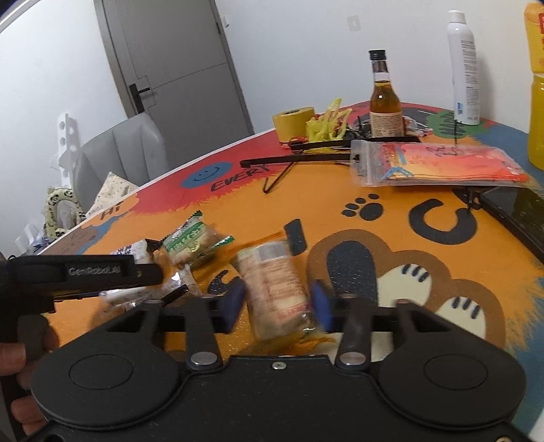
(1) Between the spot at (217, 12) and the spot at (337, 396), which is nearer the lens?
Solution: The spot at (337, 396).
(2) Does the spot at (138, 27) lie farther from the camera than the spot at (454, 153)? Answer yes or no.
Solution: Yes.
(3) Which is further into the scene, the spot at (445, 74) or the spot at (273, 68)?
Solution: The spot at (273, 68).
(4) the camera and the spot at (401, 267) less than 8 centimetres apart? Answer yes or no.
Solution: No.
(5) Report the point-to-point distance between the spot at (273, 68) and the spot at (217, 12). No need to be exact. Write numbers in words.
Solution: Ninety centimetres.
